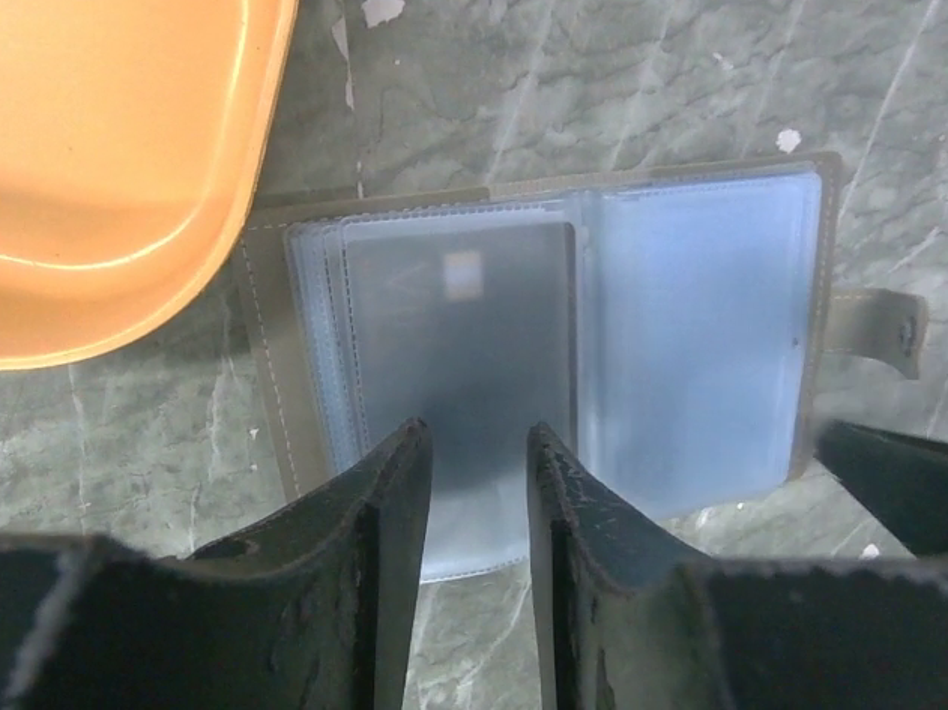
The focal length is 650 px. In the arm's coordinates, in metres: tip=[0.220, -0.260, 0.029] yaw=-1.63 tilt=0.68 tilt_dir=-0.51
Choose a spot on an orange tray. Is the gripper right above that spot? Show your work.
Orange tray: pixel (69, 102)
Going straight down, the gripper lands at: (455, 399)
Gap right in the image ≈ -0.076 m
Gap up in the image ≈ 0.071 m
Image right, in the arm's axes = (cos(yaw), sin(yaw)) = (cos(-1.63), sin(-1.63)) = (-0.059, -0.998)
Image up, in the arm's axes = (-sin(yaw), cos(yaw)) = (0.998, -0.059)
Move = gap right × image right + gap up × image up = -0.076 × (-0.059, -0.998) + 0.071 × (0.998, -0.059) = (0.075, 0.072) m
Goal = tip + move = (0.220, -0.260) + (0.075, 0.072) = (0.295, -0.188) m
Length of the move = √(0.075² + 0.072²) = 0.104 m
Lined up (within 0.02 m)? 0.104 ≥ 0.02, so no
